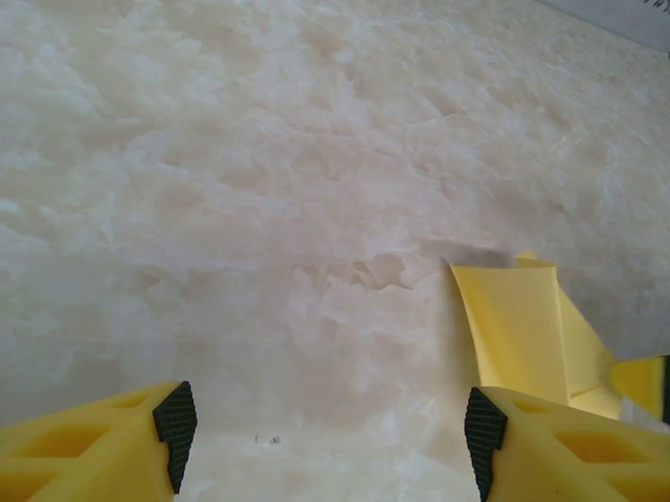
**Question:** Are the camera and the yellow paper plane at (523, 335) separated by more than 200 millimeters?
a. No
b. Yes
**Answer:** b

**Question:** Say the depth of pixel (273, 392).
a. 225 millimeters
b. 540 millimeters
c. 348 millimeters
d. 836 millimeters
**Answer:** a

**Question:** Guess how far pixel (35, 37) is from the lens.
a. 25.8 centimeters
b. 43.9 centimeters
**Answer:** a

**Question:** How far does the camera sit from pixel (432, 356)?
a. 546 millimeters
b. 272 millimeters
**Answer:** b

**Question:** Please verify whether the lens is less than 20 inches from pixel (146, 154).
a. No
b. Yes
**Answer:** b

